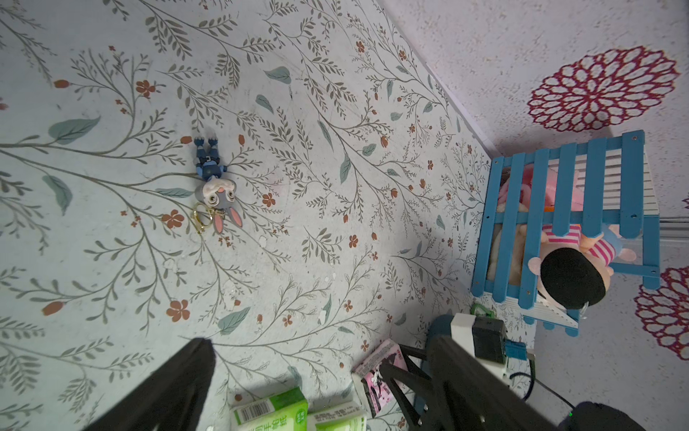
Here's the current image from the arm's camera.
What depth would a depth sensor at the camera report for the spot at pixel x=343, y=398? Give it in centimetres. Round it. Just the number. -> 31
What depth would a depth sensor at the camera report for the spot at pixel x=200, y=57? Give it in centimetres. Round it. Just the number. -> 23
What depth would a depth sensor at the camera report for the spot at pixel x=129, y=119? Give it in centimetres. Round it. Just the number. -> 20
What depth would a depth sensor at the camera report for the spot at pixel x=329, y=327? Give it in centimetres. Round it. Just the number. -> 30
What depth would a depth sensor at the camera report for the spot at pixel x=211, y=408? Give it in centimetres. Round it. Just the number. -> 22
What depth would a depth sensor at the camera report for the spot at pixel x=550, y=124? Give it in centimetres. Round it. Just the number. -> 50
